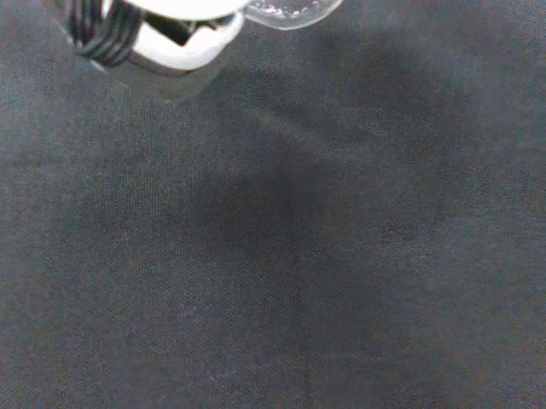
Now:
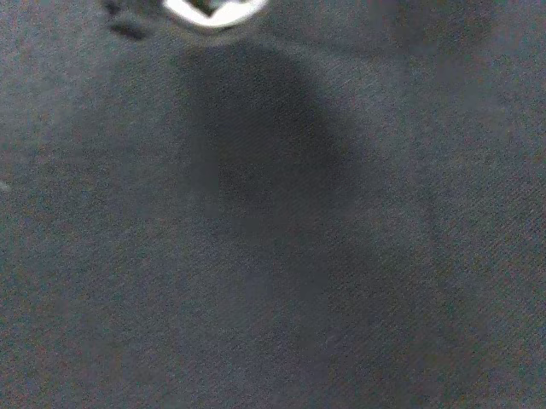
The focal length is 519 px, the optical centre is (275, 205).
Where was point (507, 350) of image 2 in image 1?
[351, 316]
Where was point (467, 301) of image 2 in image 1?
[319, 277]
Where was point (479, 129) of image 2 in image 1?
[338, 131]
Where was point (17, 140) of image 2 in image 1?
out of view
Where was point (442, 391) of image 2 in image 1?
[293, 353]
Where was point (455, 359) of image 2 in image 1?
[306, 325]
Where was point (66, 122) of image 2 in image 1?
out of view
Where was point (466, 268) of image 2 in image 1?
[319, 249]
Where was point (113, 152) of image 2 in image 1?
[15, 168]
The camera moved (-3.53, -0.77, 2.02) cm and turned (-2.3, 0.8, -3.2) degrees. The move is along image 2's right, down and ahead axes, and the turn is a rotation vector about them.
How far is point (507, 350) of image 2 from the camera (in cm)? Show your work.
Same point in image 1: (351, 316)
Lens distortion: small
With the camera's turn undone = (351, 316) rotated by (2.3, -0.8, 3.2) degrees = (337, 298)
Shift in x = 337 − 507 = -170 px
Pixels from centre = 337 − 275 = 62 px
Depth = (focal length × move right − pixels from centre × move ahead) ÷ shift = (519 × (-3.53) − 62 × 2.02) ÷ (-170) = (-1832.07 − 125.24) ÷ (-170) = -1957.31 ÷ (-170) = 11.5 cm
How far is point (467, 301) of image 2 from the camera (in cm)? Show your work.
Same point in image 1: (319, 277)
Lens distortion: small
With the camera's turn undone = (319, 277) rotated by (2.3, -0.8, 3.2) degrees = (308, 258)
Shift in x = 308 − 467 = -159 px
Pixels from centre = 308 − 275 = 33 px
Depth = (focal length × move right − pixels from centre × move ahead) ÷ shift = (519 × (-3.53) − 33 × 2.02) ÷ (-159) = (-1832.07 − 66.66) ÷ (-159) = -1898.73 ÷ (-159) = 11.9 cm
